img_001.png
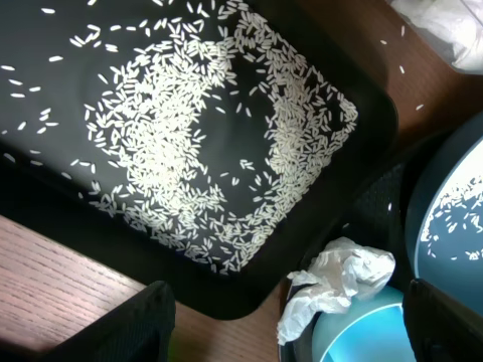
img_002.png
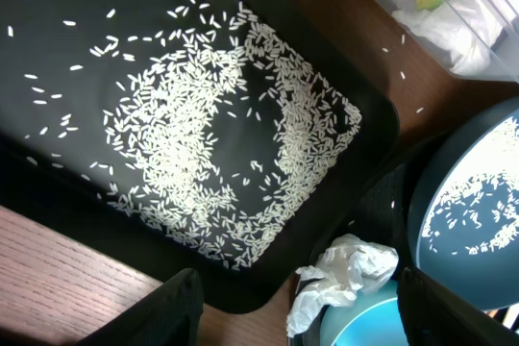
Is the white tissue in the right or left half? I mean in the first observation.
right

